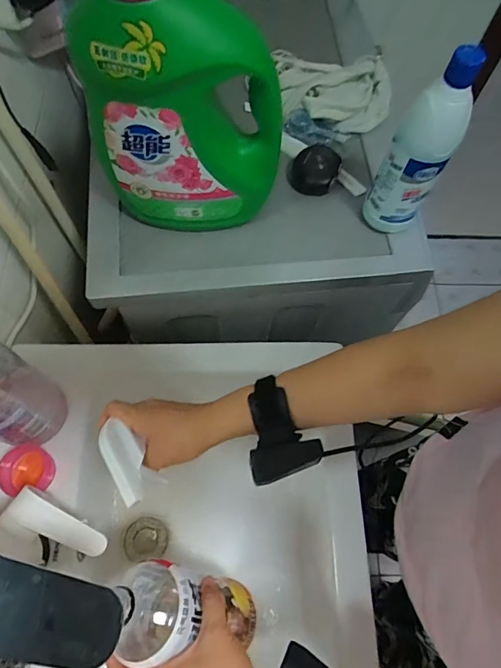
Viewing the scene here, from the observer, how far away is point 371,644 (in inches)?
19.23

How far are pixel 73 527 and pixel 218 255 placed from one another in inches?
13.84

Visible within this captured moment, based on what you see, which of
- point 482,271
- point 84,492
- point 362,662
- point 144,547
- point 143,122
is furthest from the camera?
point 482,271

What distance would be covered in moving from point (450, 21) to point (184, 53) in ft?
3.16

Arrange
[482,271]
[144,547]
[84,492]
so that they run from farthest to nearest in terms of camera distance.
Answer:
[482,271] → [144,547] → [84,492]

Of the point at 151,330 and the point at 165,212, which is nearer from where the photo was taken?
the point at 165,212

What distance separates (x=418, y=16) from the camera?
93.1cm

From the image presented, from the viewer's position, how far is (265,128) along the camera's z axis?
1.606 ft

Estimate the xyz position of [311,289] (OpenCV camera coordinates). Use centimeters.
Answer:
(8.1, -5.9, 57.6)

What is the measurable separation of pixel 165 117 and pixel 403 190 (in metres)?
0.28

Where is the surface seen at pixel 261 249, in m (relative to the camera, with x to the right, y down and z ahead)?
(0.014, -0.110, 0.566)

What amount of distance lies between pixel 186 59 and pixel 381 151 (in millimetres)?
365

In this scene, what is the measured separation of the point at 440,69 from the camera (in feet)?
3.89

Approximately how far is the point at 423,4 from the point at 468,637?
3.577ft

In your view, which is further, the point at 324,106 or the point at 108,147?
the point at 324,106

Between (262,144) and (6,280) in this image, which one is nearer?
(262,144)

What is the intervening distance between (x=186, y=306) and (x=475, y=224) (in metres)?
1.70

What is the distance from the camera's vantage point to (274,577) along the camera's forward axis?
58.7 cm

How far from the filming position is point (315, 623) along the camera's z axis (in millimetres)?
547

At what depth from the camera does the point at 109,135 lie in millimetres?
451

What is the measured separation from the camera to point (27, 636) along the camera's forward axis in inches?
11.29

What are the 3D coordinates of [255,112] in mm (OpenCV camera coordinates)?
(6, -238, 467)

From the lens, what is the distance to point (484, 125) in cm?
136.7
